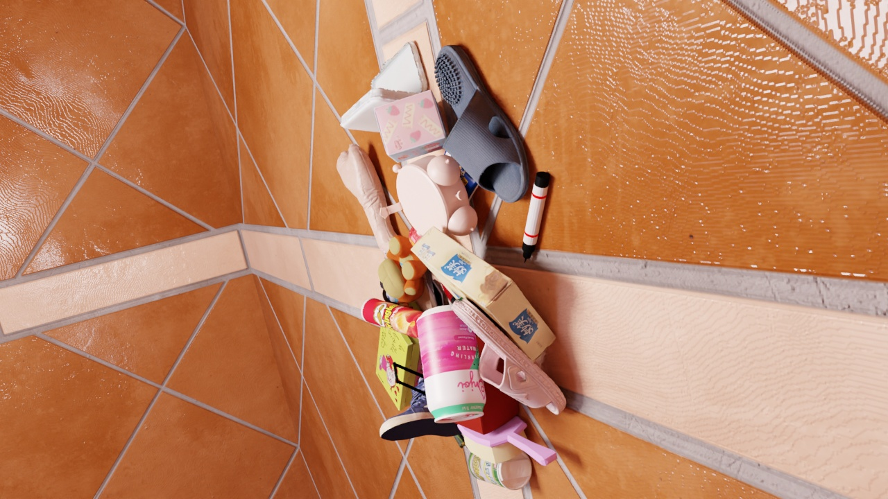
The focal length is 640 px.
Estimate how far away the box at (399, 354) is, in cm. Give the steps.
Edge pixels: (397, 331), (397, 410)
Real size across the line of sight ≈ 16.8 cm
Apparent size = 410 - 331 = 79 px
Distance from the camera = focal length × real size / apparent size = 640 × 16.8 / 79 = 136.1 cm
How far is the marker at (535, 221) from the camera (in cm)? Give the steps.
Edge pixels: (544, 171), (525, 261)
Real size across the line of sight ≈ 12.6 cm
Apparent size = √((544 - 525)² + (261 - 171)²) = 92 px
Distance from the camera = focal length × real size / apparent size = 640 × 12.6 / 92 = 87.7 cm
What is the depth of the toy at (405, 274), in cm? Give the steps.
Edge pixels: (402, 236), (402, 304)
Real size across the line of sight ≈ 13.5 cm
Apparent size = 304 - 236 = 68 px
Distance from the camera = focal length × real size / apparent size = 640 × 13.5 / 68 = 127.1 cm
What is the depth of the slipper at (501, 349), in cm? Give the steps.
Edge pixels: (450, 305), (561, 412)
Real size across the line of sight ≈ 21.9 cm
Apparent size = √((561 - 450)² + (412 - 305)²) = 154 px
Distance from the camera = focal length × real size / apparent size = 640 × 21.9 / 154 = 91.0 cm
